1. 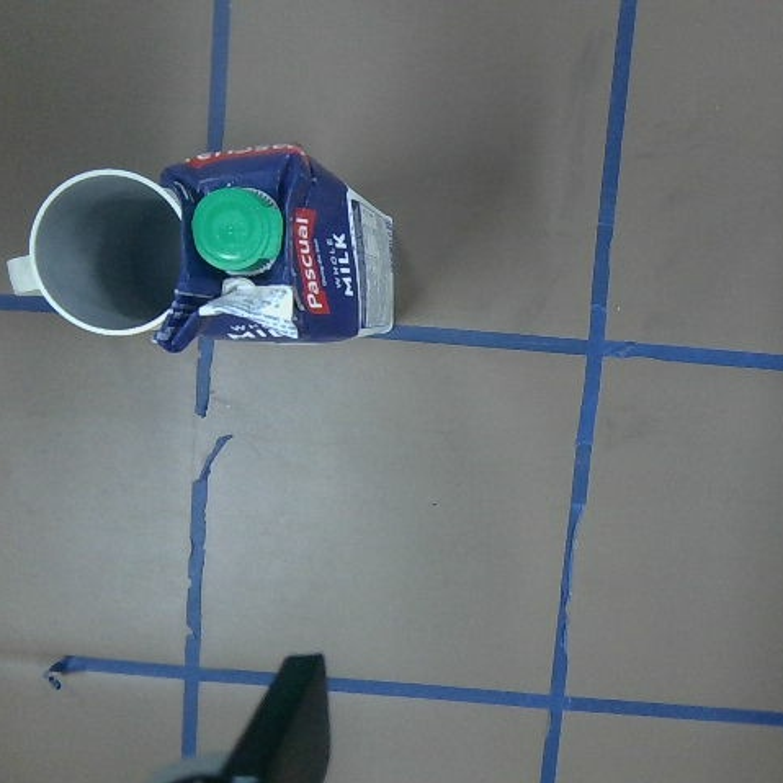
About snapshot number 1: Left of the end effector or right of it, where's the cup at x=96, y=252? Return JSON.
{"answer": "left"}
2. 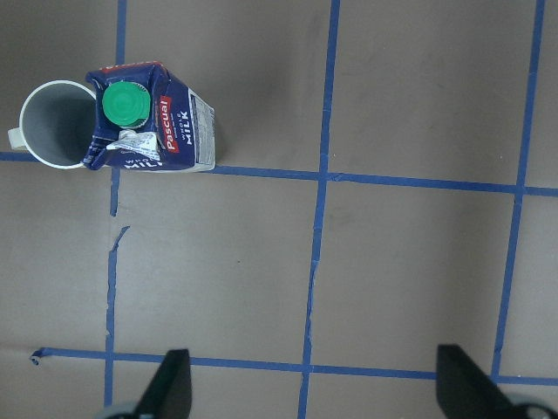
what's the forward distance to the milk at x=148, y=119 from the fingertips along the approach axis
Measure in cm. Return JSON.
{"answer_cm": 13.1}
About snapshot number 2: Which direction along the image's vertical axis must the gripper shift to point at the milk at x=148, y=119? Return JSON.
{"answer": "up"}
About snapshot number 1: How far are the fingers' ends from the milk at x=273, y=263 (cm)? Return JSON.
{"answer_cm": 18.9}
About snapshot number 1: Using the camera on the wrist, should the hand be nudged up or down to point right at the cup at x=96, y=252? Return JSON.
{"answer": "up"}
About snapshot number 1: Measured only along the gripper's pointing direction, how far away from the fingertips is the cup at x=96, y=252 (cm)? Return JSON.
{"answer_cm": 27.6}
